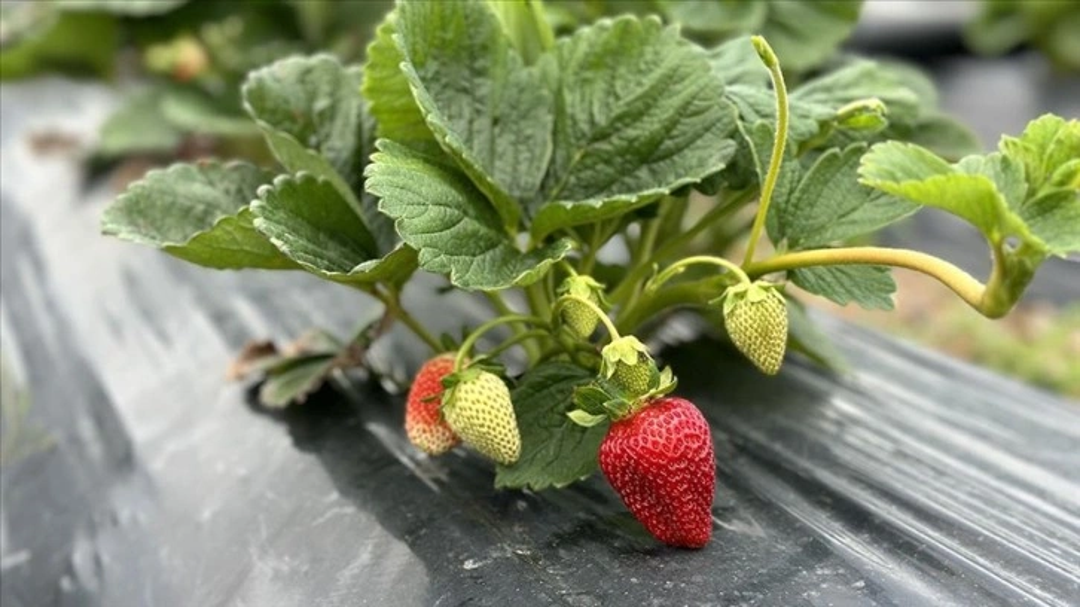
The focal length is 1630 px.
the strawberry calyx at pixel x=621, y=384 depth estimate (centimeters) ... 43.9
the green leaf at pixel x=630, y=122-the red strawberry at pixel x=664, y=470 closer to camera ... red strawberry
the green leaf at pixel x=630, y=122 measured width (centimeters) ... 5.9
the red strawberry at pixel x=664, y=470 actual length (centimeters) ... 3.9
